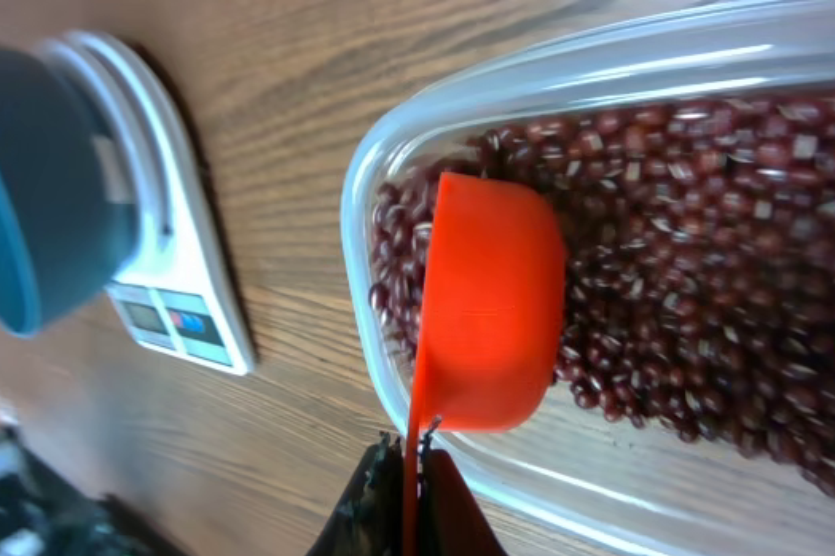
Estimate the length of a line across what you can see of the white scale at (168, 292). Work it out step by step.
True span ≈ 21.4 cm
Edges: (93, 34), (192, 360)
Apparent span = √((192 − 93)² + (360 − 34)²) = 341 px
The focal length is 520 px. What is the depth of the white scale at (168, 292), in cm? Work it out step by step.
Distance from the camera = focal length × true span / apparent span = 520 × 21.4 / 341 = 32.6 cm
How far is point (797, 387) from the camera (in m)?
0.123
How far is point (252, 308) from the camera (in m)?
0.331
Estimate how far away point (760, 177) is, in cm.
11.9
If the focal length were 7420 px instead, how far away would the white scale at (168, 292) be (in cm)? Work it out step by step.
Distance from the camera = focal length × true span / apparent span = 7420 × 21.4 / 341 = 465.7 cm
